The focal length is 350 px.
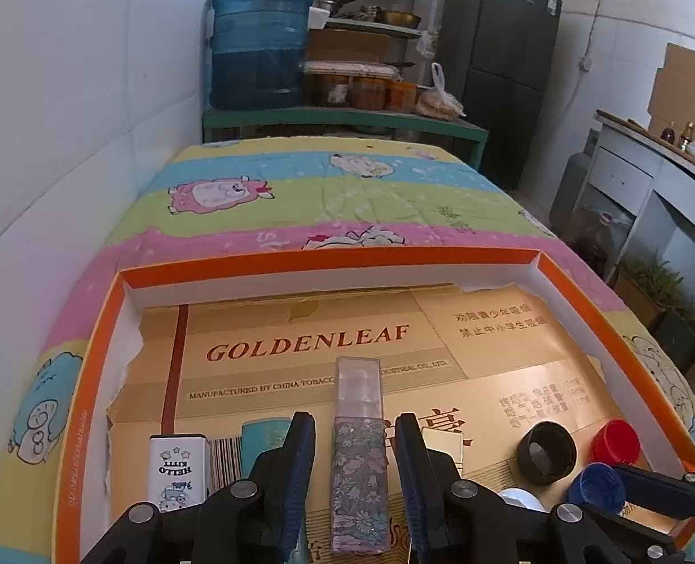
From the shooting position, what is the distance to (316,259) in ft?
0.690

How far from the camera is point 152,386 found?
0.150 m

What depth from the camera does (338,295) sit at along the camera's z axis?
0.728 ft

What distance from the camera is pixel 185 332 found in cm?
18.4

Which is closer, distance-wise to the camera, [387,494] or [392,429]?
[387,494]

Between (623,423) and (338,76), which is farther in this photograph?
(338,76)

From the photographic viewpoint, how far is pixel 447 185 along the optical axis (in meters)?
0.457

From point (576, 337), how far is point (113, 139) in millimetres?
472

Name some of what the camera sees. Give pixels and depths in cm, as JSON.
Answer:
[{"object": "orange tray", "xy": [82, 398], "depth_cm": 11.2}, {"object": "gold cardboard", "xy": [505, 398], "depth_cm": 16.3}, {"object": "flowered spray bottle", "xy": [359, 454], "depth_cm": 11.5}, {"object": "small white tin", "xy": [179, 468], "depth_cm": 10.7}, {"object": "teal packet", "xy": [265, 437], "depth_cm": 12.2}]

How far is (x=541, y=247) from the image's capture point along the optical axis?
0.340 m

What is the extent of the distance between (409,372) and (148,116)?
0.485m

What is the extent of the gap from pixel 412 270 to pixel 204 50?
0.877 metres

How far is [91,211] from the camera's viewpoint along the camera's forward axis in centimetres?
25.8

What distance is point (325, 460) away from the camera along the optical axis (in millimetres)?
130

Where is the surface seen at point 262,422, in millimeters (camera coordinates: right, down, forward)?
(-34, 55, 127)

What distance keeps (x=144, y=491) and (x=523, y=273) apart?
0.929ft

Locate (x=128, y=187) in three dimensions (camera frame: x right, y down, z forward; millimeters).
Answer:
(-263, -124, 353)

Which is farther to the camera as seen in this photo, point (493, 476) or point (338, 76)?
point (338, 76)
